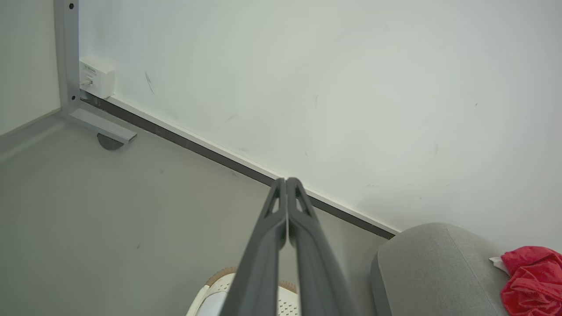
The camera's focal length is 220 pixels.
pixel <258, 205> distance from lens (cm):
72.3
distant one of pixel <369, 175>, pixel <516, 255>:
pixel <369, 175>
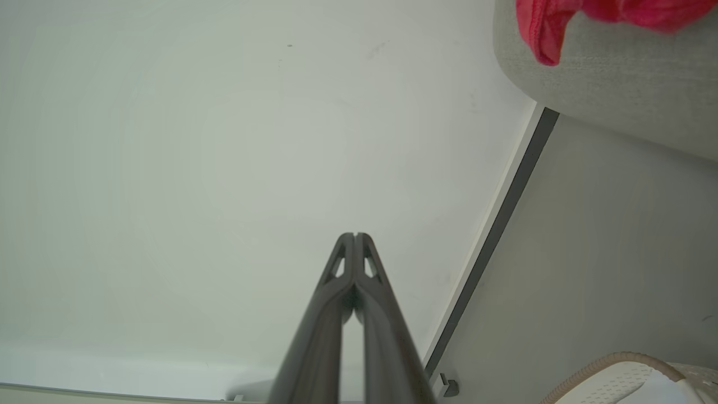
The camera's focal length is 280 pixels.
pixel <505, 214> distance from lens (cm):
69.6
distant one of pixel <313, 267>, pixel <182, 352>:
pixel <182, 352>
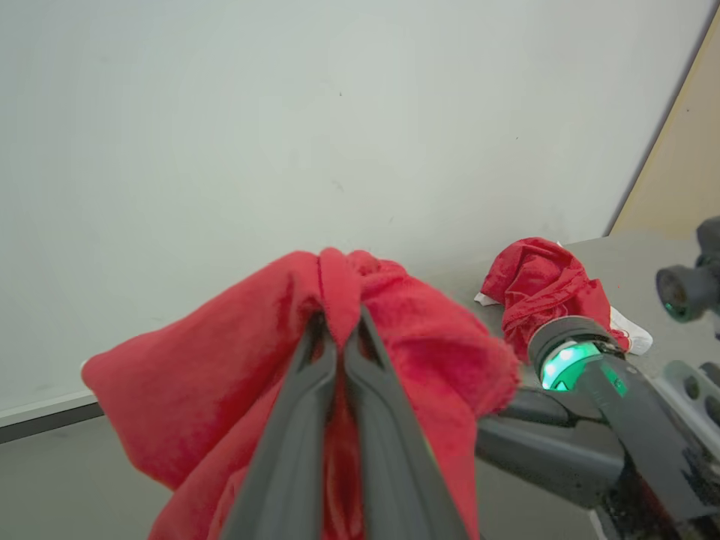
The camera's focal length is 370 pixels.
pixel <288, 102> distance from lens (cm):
59.7
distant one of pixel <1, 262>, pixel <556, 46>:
pixel <556, 46>
